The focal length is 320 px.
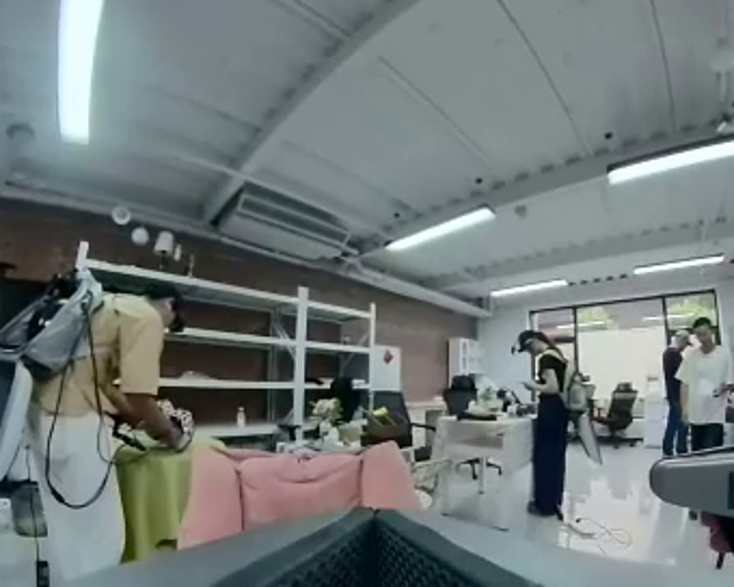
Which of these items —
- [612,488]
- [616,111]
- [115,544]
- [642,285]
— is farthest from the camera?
[642,285]

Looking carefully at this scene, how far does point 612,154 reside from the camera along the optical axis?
7.349 ft

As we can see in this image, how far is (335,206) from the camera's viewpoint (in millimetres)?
3446

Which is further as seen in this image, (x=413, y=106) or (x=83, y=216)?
(x=83, y=216)

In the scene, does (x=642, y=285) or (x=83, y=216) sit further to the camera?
(x=642, y=285)

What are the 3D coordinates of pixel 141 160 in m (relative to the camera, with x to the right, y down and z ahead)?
(-1.931, -1.213, 2.490)

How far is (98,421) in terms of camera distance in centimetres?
84.6

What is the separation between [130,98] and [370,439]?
2.732 meters

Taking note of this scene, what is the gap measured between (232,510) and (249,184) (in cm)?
275.2

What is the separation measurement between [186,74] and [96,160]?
138.8 cm

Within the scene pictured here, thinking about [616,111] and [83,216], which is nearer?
[616,111]

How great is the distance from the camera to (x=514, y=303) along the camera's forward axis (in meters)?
6.052

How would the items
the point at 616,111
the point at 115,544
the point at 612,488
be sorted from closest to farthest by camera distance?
the point at 115,544 → the point at 616,111 → the point at 612,488

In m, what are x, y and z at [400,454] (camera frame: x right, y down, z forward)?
(0.105, 0.499, 0.931)

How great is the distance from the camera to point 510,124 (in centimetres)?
218.4

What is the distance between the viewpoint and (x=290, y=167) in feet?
9.201

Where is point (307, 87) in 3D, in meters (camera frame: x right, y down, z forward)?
(-0.351, -1.248, 1.842)

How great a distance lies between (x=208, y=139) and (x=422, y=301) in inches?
165.08

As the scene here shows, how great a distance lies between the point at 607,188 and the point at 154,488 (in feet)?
13.462

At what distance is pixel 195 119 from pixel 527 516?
386.6cm

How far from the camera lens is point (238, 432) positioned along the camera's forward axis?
2.503m

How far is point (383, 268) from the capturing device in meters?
5.341

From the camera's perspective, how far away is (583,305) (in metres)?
5.365
